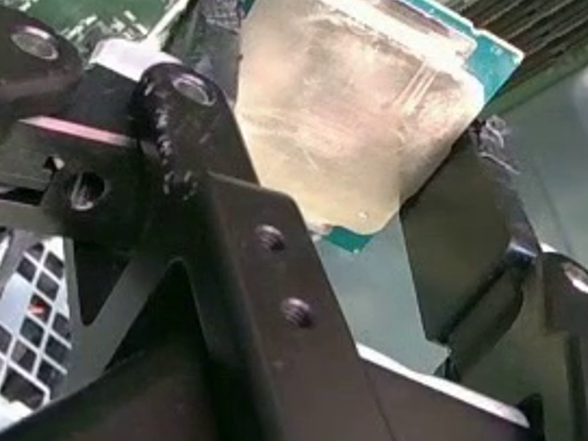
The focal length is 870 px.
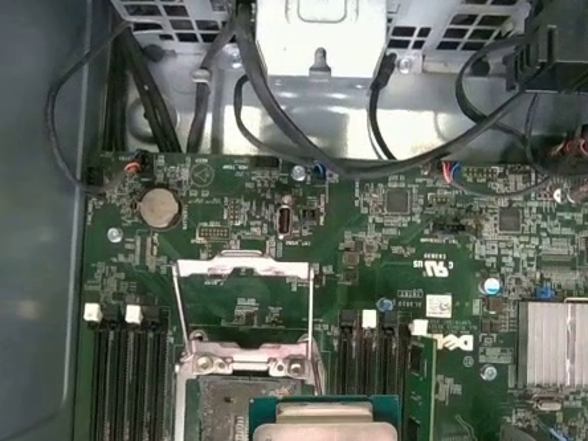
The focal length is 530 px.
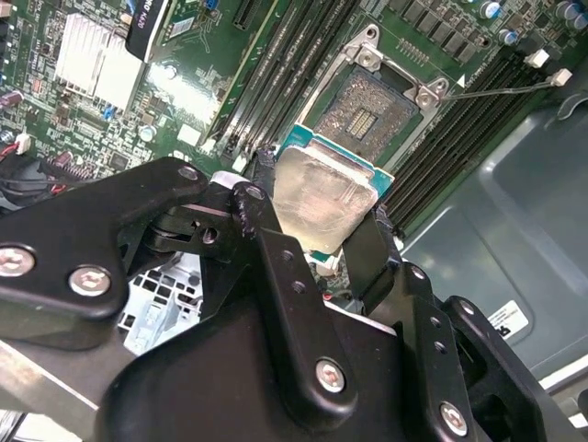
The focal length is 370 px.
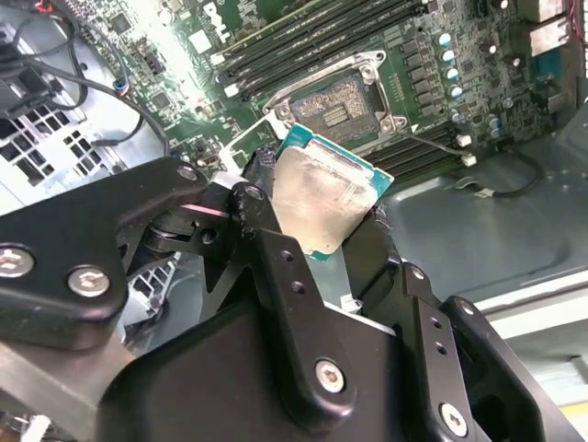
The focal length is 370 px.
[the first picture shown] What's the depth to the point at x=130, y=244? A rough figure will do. 11 cm
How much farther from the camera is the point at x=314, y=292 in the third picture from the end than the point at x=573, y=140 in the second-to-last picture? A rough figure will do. 6 cm
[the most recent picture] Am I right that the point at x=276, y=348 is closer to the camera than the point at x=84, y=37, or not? yes
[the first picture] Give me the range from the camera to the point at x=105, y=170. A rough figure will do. 11 cm
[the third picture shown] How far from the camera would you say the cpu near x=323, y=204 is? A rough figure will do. 15 cm
